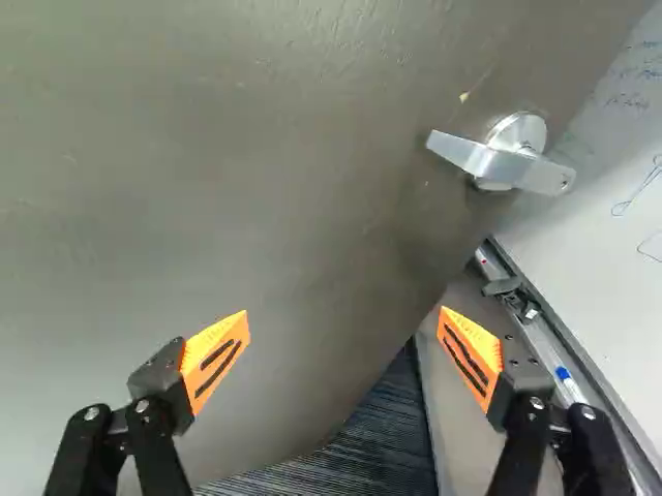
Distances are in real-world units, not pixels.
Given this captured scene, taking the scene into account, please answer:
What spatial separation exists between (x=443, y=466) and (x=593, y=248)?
83.4 cm

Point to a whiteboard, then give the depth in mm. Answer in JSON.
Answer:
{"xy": [610, 216], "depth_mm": 542}

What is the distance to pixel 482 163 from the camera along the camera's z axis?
0.652 ft

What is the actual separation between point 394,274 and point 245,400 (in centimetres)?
36.0

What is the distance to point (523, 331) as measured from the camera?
0.631 metres

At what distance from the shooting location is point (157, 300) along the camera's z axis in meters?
0.257

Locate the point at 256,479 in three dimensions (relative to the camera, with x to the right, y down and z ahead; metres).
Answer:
(-0.249, 0.655, 0.717)

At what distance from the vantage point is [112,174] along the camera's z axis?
0.177m

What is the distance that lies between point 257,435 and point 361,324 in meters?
0.412

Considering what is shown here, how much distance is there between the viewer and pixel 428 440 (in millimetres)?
969

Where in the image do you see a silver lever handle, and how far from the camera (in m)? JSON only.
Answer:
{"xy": [502, 162], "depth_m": 0.198}

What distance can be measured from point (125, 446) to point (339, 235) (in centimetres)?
22.7

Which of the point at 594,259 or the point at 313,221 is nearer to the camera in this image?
the point at 313,221

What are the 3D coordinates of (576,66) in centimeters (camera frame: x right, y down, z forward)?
(23.7, -19.2, 23.8)

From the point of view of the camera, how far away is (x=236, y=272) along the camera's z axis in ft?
0.875

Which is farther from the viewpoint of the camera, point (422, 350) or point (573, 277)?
point (422, 350)

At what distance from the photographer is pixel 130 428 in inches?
3.73

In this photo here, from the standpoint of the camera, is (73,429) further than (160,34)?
No

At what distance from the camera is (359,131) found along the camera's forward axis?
21.5 centimetres
